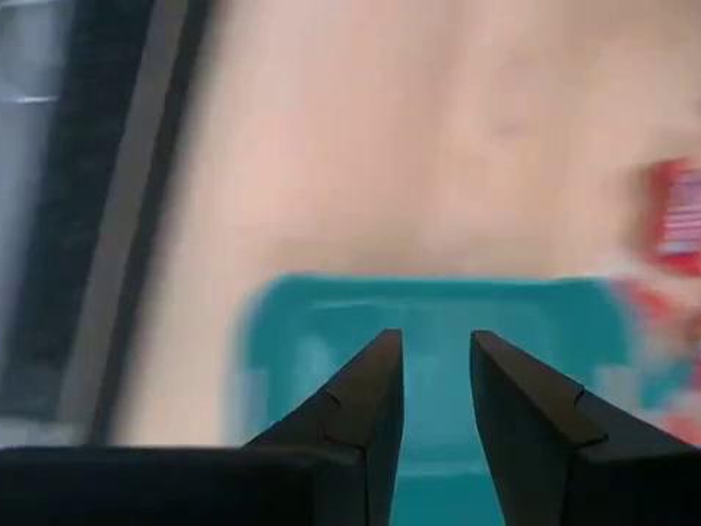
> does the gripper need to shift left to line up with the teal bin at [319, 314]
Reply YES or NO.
YES
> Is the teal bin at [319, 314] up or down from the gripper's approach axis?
down
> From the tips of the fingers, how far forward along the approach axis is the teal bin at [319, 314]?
6.8 in
